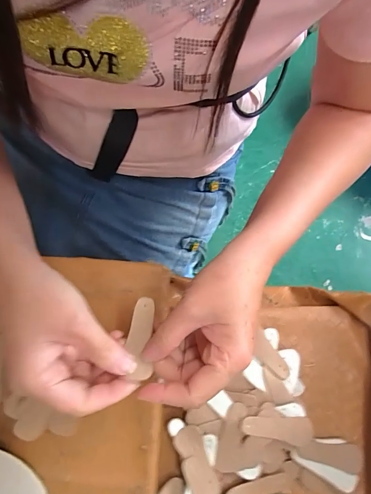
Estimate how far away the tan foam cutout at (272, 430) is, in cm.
30.4
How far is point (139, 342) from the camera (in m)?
0.26
